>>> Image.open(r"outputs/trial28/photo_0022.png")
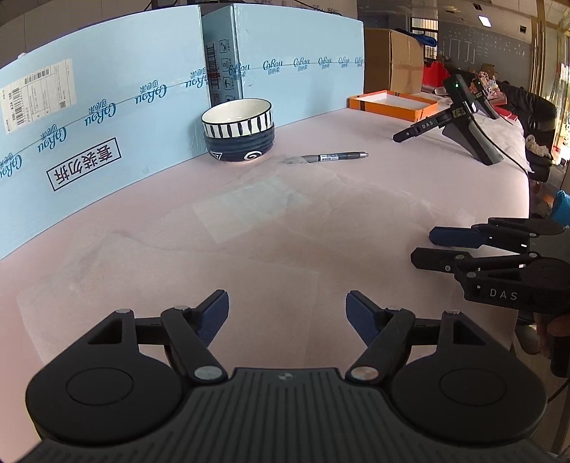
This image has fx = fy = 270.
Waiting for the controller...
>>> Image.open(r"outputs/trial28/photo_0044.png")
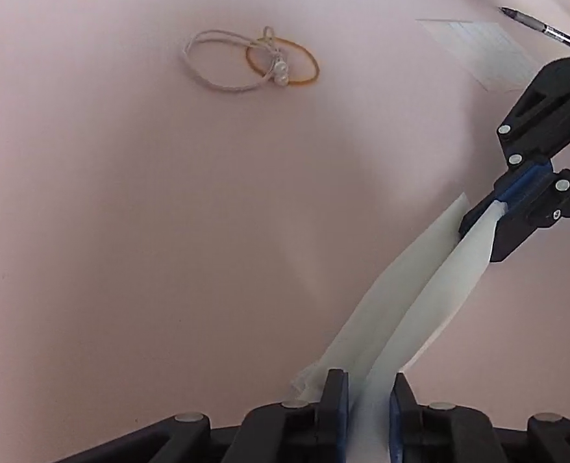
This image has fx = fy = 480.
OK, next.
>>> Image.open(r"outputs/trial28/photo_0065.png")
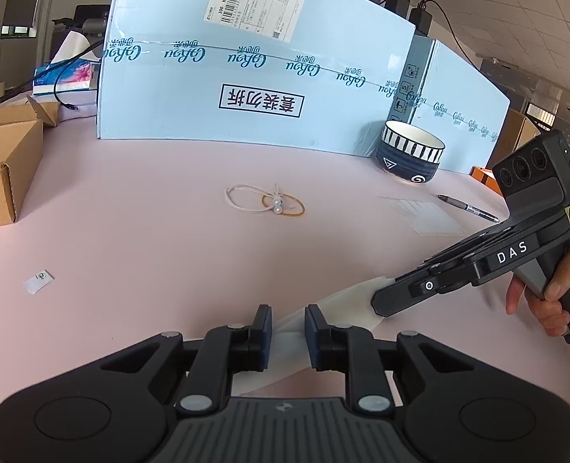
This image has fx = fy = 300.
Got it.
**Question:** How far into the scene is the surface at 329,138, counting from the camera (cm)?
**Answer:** 50.3 cm

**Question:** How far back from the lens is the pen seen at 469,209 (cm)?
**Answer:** 45.4 cm

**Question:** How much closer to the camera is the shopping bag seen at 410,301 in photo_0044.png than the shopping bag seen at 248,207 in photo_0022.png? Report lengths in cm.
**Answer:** 11.6 cm

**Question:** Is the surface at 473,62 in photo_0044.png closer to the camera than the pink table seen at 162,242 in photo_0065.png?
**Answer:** no

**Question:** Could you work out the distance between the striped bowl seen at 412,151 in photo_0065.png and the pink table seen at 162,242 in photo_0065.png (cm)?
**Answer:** 39.5 cm

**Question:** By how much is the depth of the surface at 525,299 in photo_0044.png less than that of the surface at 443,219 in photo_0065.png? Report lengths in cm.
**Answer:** 16.4 cm

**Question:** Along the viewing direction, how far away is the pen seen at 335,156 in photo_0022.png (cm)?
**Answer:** 39.5 cm

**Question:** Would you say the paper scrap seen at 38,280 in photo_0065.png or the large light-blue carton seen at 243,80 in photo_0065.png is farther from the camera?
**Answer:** the large light-blue carton

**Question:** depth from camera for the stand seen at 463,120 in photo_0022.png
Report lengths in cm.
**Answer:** 37.3 cm

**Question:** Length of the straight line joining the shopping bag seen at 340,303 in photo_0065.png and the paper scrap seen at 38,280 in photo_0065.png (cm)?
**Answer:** 19.3 cm

